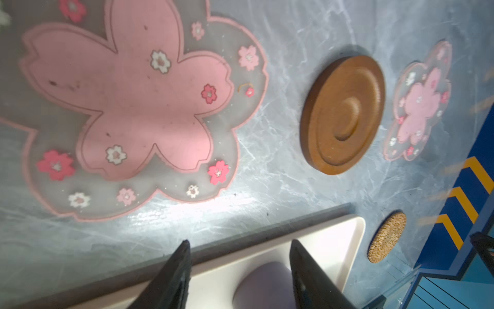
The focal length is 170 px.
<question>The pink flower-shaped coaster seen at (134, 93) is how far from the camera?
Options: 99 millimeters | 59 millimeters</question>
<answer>99 millimeters</answer>
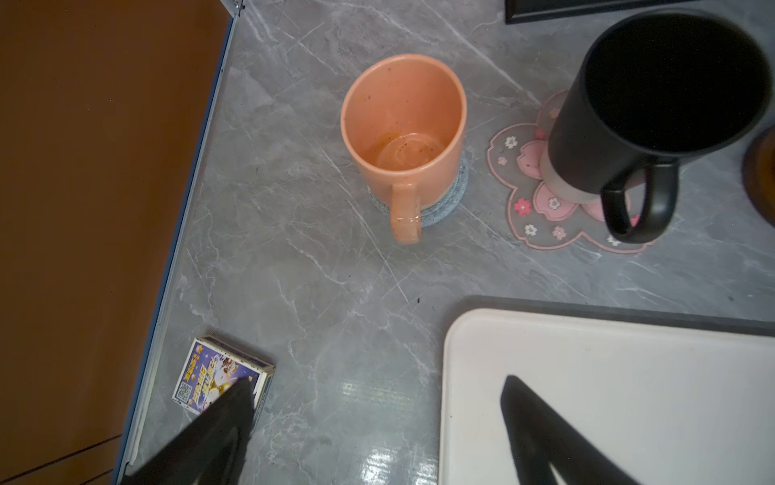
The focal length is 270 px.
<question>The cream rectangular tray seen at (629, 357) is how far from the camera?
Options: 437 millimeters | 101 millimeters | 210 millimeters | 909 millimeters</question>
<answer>210 millimeters</answer>
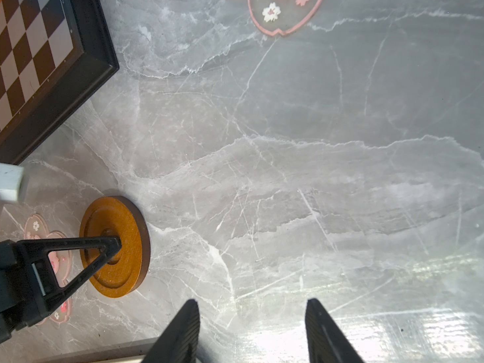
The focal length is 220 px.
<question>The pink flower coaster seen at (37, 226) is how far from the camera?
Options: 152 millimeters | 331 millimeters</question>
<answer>331 millimeters</answer>
